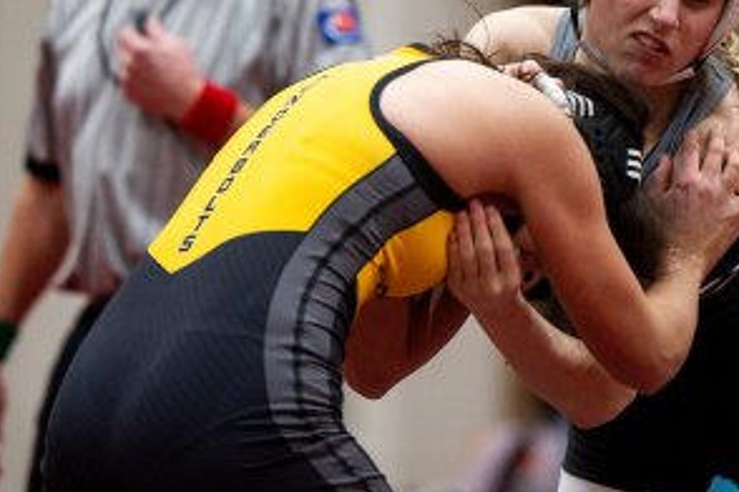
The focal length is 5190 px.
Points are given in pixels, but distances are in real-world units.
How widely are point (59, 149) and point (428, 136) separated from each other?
2908mm

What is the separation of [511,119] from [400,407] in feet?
49.9

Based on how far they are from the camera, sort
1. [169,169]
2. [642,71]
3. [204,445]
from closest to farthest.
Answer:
[204,445] → [642,71] → [169,169]

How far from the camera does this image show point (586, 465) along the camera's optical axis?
283 inches

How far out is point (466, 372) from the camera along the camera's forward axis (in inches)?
848

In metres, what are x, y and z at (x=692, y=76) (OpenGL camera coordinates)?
(0.41, 0.21, -6.57)

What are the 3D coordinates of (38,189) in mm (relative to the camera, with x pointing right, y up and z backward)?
(-547, 94, -8594)

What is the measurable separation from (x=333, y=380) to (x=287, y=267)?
137mm

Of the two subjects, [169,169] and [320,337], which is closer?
[320,337]

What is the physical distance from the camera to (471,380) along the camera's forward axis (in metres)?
21.6

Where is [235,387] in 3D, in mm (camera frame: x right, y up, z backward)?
(-141, -149, -5460)

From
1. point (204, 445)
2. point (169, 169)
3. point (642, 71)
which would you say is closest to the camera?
point (204, 445)

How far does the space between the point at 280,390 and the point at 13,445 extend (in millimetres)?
14181

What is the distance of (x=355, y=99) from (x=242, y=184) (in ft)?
0.51

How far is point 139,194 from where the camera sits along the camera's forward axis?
8107 millimetres

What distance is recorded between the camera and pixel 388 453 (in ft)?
68.1

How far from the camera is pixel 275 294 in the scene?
5.52 metres

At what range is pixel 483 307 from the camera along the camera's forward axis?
231 inches

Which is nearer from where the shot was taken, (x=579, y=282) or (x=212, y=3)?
(x=579, y=282)

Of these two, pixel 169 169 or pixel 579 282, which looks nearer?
pixel 579 282

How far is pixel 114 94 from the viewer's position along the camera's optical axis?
819 centimetres

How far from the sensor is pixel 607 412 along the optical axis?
6.30m

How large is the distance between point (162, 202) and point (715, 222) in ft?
6.60
